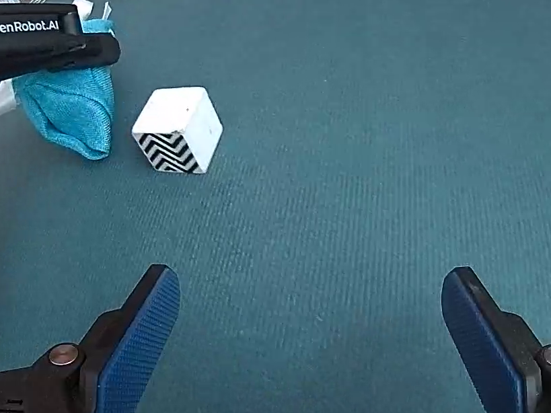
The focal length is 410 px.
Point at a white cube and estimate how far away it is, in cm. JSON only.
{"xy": [178, 129], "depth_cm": 17.6}
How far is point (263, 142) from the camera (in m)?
0.20
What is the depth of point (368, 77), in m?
0.22
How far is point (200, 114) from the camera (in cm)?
18.8
